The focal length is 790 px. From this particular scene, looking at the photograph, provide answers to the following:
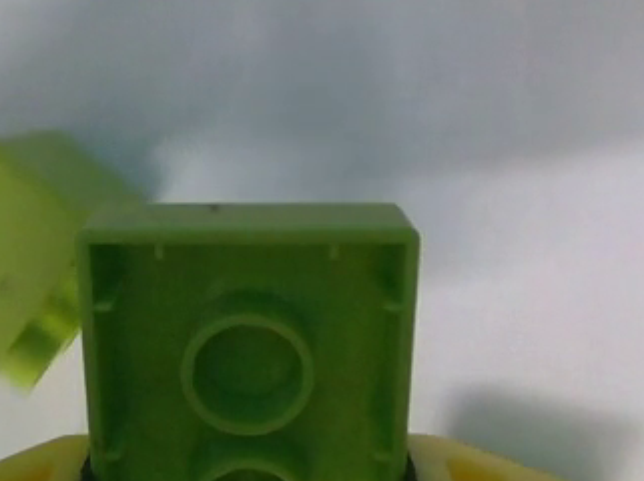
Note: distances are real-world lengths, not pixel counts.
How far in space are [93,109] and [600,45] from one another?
8.3cm

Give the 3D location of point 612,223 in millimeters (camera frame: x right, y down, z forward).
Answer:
(47, -3, 134)

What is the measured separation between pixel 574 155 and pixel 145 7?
0.074 meters

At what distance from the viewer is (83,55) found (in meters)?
0.125

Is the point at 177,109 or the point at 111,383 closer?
the point at 111,383

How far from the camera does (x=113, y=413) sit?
0.079 meters

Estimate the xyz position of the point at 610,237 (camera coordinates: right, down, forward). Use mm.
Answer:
(47, -1, 134)

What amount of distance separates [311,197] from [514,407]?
0.050 metres

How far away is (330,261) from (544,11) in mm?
70

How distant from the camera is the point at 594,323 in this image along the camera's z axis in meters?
0.137

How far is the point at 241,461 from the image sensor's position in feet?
0.261

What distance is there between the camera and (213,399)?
0.079 meters

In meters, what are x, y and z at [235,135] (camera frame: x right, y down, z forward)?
(-0.014, -0.018, 0.129)

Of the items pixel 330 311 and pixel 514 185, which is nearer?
pixel 330 311

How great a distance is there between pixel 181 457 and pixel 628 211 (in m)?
0.086

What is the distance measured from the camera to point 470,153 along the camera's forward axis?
13.1cm

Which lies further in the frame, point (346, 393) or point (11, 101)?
point (11, 101)

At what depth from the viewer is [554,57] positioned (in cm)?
12.8

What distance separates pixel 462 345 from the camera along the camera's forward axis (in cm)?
13.7

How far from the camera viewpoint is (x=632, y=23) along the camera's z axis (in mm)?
127
